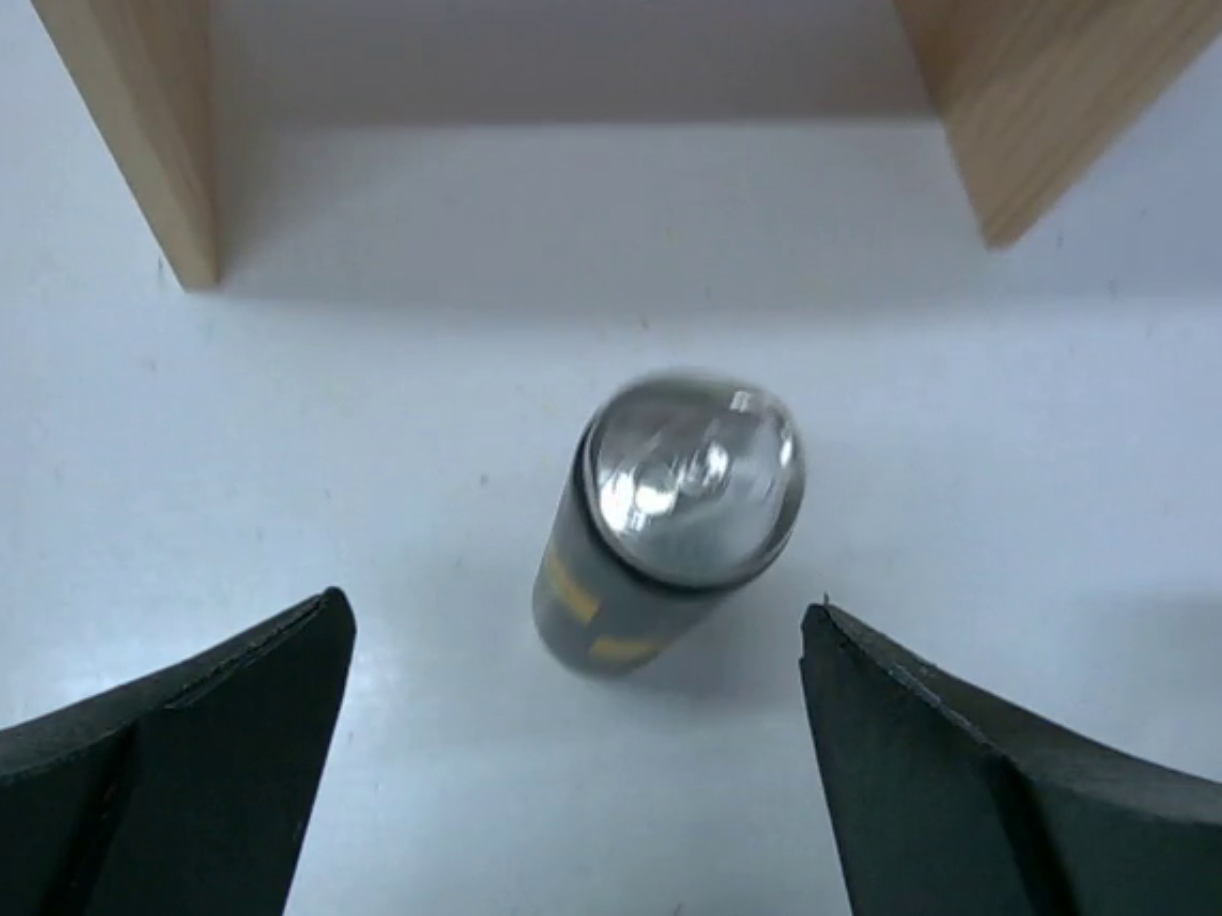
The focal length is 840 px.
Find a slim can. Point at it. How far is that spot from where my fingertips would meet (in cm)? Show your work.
Where the fingertips would meet: at (573, 619), depth ≈ 14.9 cm
Slim can: at (683, 491), depth ≈ 19.3 cm
Forward = object depth - fingertip depth = 19.3 - 14.9 = 4.4 cm
Right of the fingertips ≈ 2.4 cm
Down from the fingertips ≈ -2.4 cm
Total distance = √(forward² + right² + down²) = √(4.4² + 2.4² + (-2.4)²) = 5.6 cm
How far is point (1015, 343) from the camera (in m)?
0.409
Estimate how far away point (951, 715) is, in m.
0.093
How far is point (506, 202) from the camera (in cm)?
38.2
